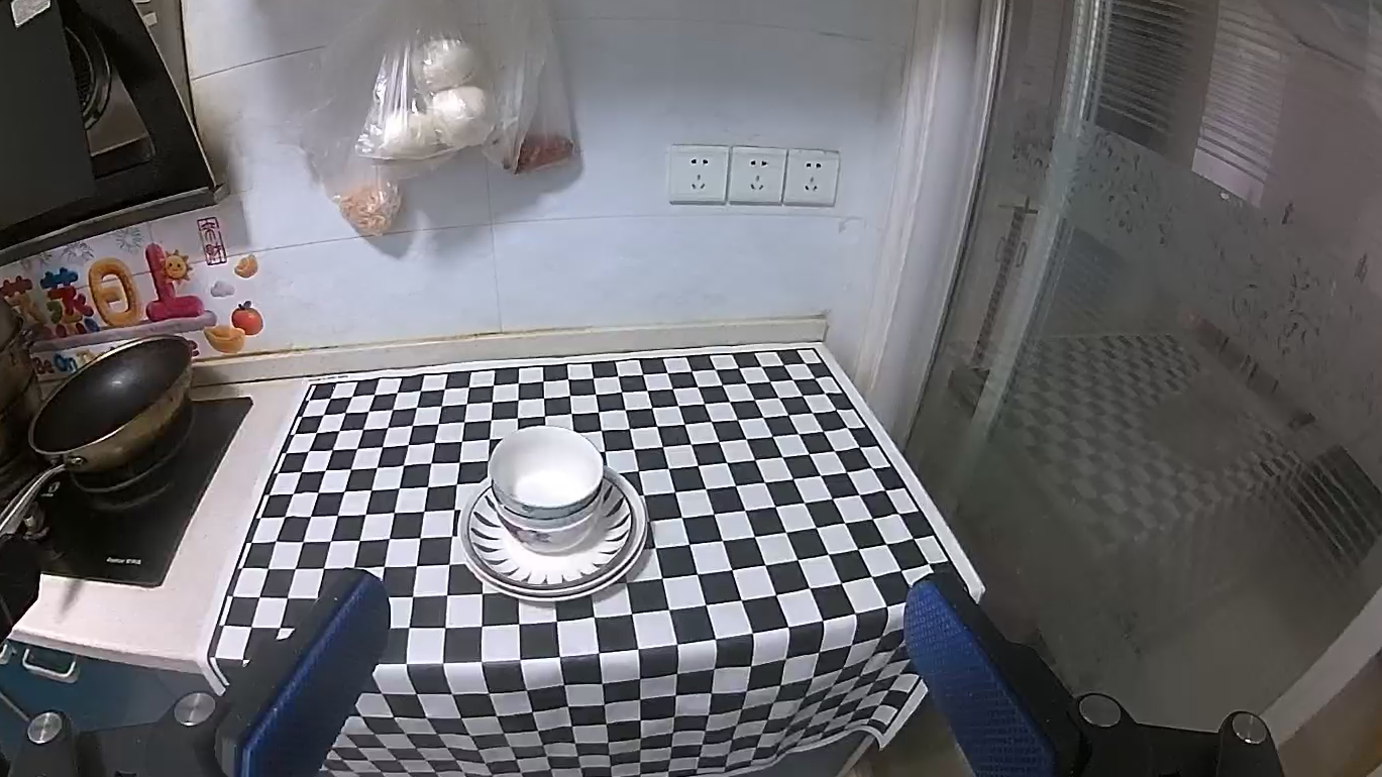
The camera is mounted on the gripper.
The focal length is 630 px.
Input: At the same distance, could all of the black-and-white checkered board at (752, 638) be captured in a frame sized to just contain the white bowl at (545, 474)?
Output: no
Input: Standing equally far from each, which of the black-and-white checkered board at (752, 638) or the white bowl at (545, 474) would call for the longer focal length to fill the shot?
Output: the white bowl
